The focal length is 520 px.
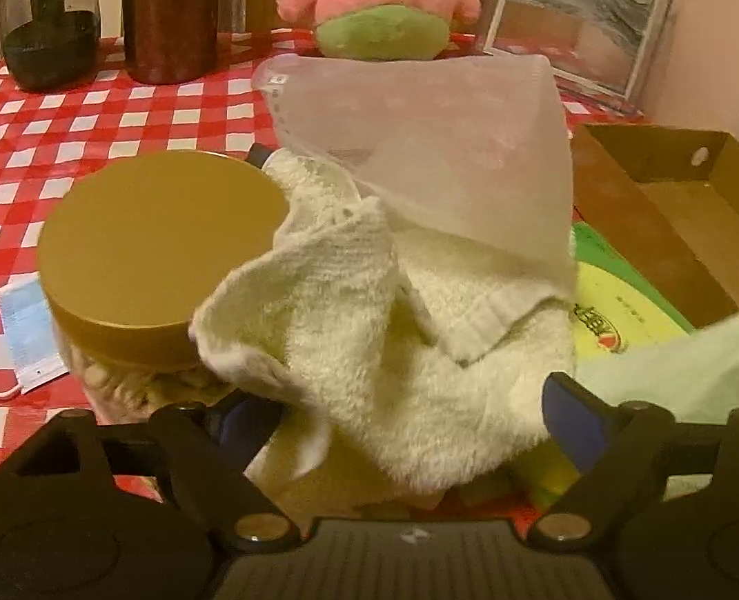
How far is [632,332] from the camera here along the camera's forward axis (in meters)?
0.205

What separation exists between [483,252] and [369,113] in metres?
0.066

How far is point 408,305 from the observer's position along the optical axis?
0.533 feet

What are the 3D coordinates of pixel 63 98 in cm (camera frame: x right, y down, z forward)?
(-33.9, -20.8, 45.8)

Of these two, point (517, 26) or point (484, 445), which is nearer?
point (484, 445)

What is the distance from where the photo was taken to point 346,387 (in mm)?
141

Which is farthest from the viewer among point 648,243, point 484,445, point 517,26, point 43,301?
point 517,26

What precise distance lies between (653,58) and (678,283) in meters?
0.354

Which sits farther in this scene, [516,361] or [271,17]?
[271,17]

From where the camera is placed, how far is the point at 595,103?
0.542 m

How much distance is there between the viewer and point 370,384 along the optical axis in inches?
5.76

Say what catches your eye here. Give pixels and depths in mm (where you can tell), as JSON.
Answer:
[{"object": "gold-lidded jar", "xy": [151, 245], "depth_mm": 154}, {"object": "pale green cloth", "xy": [737, 355]}]

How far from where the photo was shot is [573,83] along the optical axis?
54.2 cm

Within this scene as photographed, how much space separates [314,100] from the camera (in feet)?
0.633

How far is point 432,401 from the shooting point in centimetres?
16.2

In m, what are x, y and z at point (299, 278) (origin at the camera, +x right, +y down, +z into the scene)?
(-0.019, -0.006, 0.137)

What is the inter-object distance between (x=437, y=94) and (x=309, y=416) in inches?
4.20

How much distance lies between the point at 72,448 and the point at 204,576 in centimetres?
4.9
